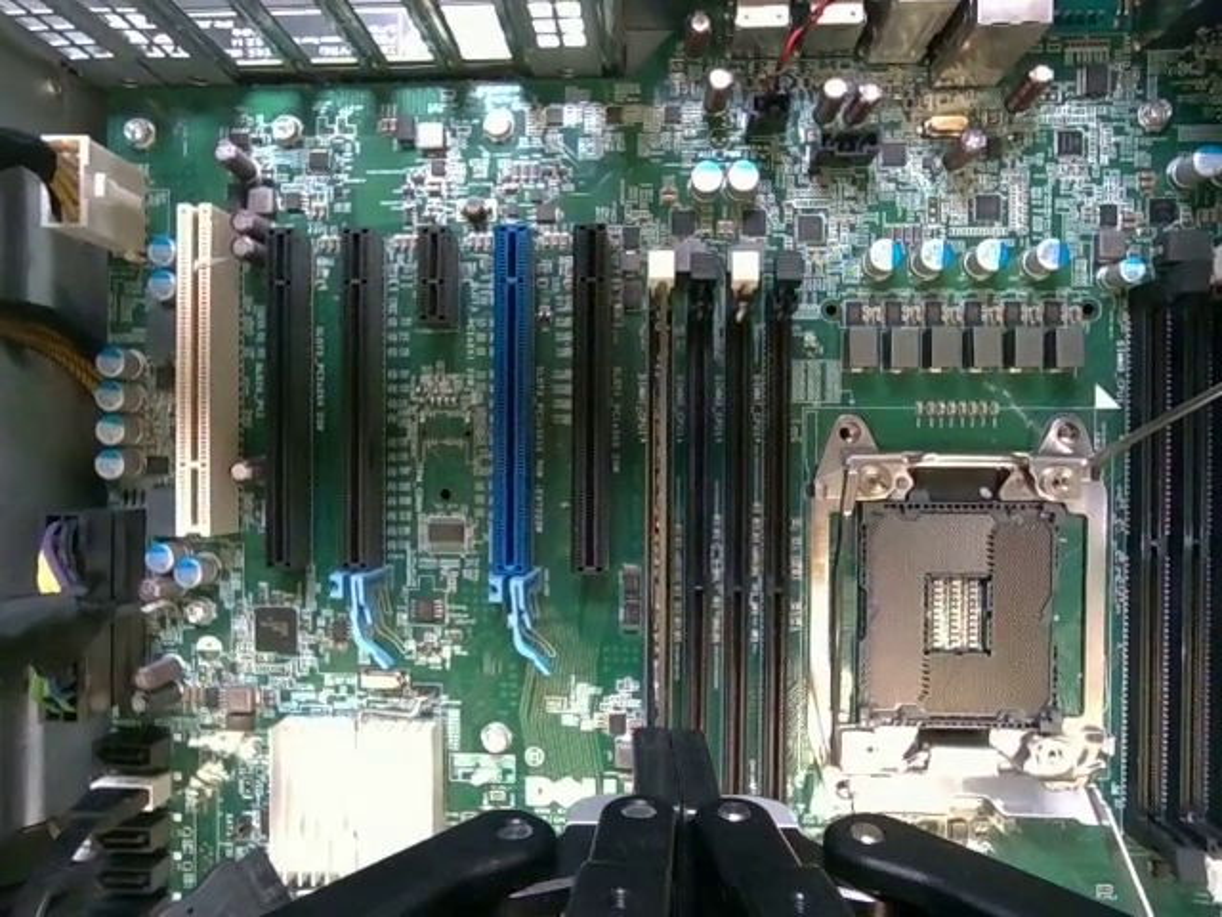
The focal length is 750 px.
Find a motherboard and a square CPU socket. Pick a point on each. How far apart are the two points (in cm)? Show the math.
Motherboard: at (554, 419), depth ~ 20.3 cm
Square CPU socket: at (961, 574), depth ~ 19.6 cm
Offset in the image plane ~ 11.4 cm
Depth offset = 20.3 - 19.6 = 0.7 cm
Straight-line distance = sqrt(offset in the image plane**2 + depth offset**2) = sqrt(11.4**2 + 0.7**2) = 11.4 cm
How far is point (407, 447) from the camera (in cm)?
20.5
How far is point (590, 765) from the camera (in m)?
0.203
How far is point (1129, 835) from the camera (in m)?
0.195
